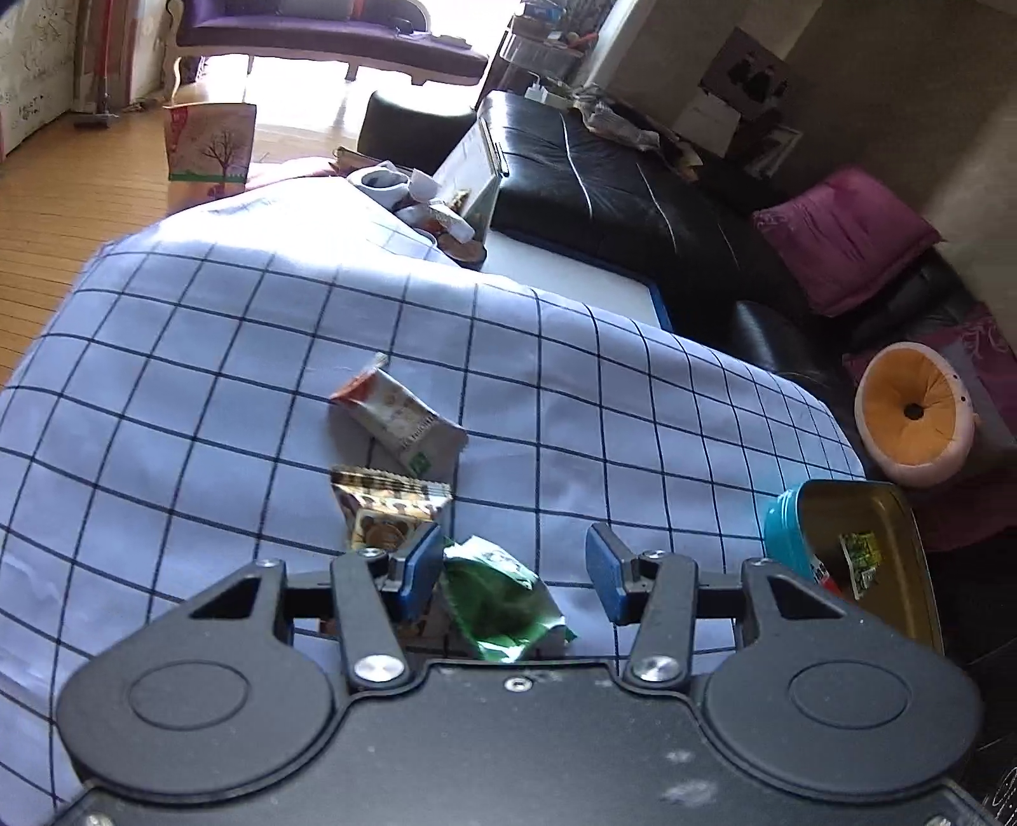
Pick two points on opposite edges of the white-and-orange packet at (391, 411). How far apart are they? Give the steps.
Physical size ≈ 6.3 cm
Opposite edges: (355, 377), (455, 471)
Apparent size = √((455 - 355)² + (471 - 377)²) = 137 px
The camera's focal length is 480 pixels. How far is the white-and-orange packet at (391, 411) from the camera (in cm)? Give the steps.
Distance = focal length · physical size / apparent size = 480 · 6.3 / 137 = 22.1 cm
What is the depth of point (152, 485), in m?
0.153
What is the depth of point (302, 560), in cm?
16.9
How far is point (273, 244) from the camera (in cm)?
24.0
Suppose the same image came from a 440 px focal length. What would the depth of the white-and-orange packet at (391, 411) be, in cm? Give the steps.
Distance = focal length · physical size / apparent size = 440 · 6.3 / 137 = 20.2 cm
